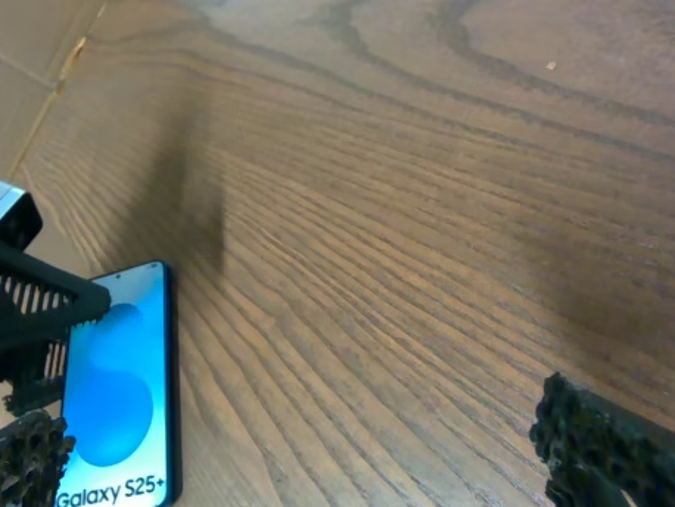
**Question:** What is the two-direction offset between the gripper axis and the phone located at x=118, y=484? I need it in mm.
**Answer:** 93 left, 156 down

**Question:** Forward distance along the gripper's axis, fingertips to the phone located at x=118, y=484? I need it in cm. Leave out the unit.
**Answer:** 12.2

